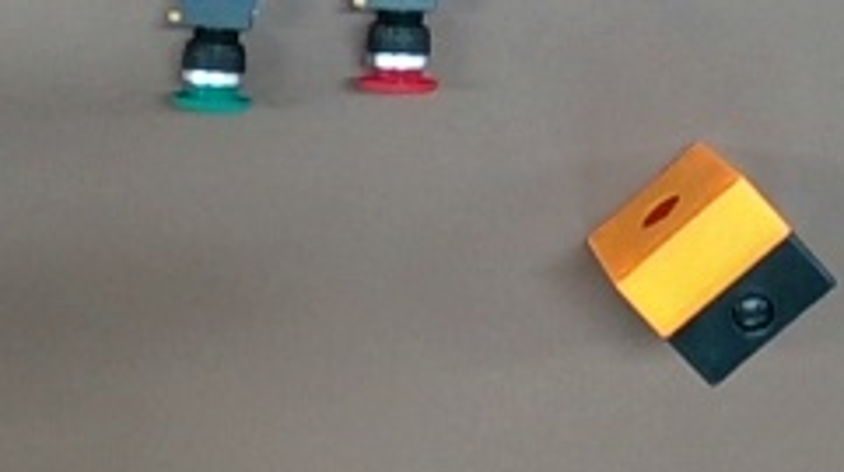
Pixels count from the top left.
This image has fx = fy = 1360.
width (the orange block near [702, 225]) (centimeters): 7.0
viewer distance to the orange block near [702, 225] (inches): 22.7
